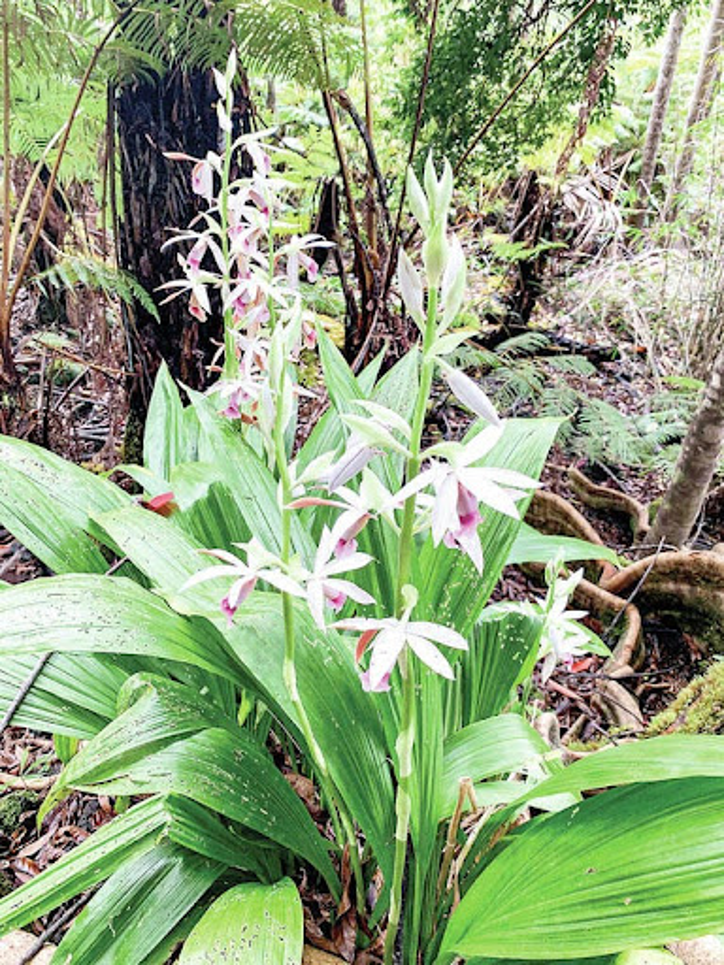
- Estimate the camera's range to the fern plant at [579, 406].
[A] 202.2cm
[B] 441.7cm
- A
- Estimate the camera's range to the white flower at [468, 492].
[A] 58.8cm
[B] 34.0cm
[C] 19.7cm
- A
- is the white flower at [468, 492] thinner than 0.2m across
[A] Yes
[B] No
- A
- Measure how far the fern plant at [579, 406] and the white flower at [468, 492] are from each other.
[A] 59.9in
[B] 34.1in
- A
